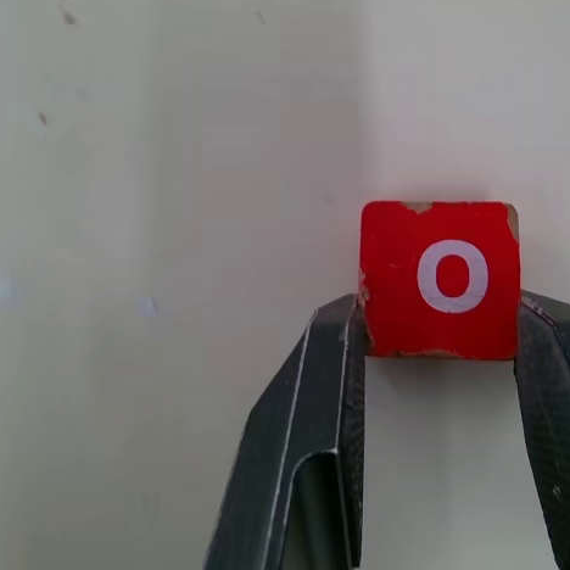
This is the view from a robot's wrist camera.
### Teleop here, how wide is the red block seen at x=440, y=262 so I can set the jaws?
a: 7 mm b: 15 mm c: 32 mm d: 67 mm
c

